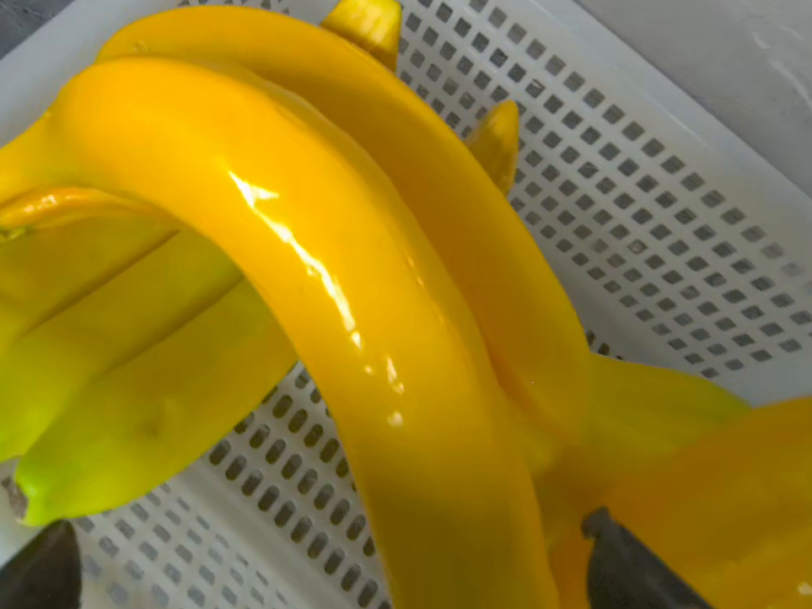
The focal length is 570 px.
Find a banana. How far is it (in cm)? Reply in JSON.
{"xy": [185, 273], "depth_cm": 20.4}
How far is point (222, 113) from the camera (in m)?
0.114
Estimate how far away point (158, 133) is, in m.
0.116
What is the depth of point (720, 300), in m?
0.245
